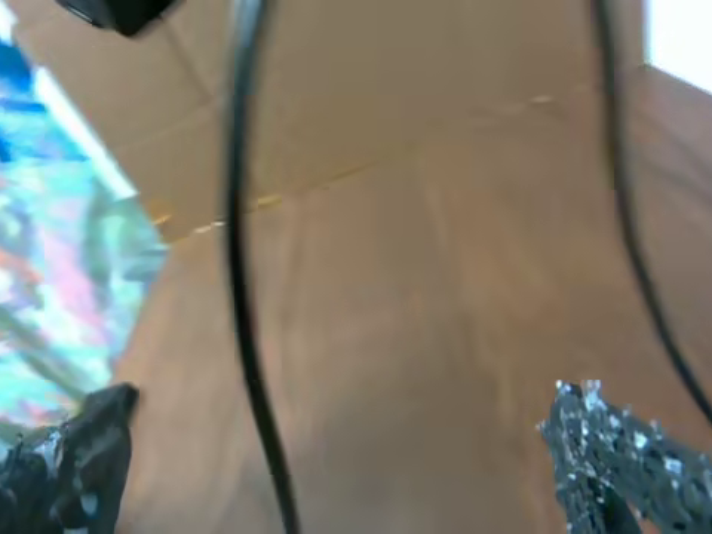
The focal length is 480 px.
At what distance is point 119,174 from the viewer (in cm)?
78.2

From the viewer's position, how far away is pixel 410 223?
2.029ft

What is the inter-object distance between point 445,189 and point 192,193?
43.2 centimetres

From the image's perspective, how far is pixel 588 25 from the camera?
675mm

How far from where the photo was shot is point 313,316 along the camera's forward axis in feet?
1.79

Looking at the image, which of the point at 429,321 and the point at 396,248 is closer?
the point at 429,321

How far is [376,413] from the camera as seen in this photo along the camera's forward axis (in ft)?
1.37

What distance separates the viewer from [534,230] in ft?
1.71

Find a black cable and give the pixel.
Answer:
(244, 267)

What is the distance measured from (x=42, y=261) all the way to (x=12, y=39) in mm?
409

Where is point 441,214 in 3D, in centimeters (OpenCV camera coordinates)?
(10.5, -6.5, 60.8)

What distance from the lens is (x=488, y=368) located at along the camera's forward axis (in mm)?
411

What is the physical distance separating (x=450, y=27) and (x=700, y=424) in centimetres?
56.3

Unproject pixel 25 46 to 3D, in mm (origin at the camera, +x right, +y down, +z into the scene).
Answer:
(-475, -317, 655)

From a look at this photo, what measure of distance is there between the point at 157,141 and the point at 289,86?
9.15 inches

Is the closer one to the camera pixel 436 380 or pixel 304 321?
pixel 436 380

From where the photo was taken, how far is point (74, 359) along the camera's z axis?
1037 millimetres

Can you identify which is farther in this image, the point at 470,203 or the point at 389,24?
the point at 389,24
